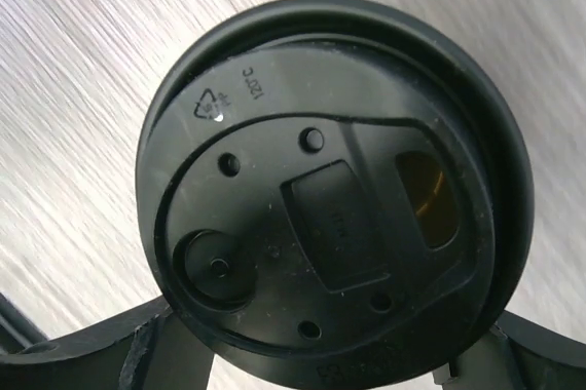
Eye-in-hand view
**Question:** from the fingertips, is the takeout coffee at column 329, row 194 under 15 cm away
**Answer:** yep

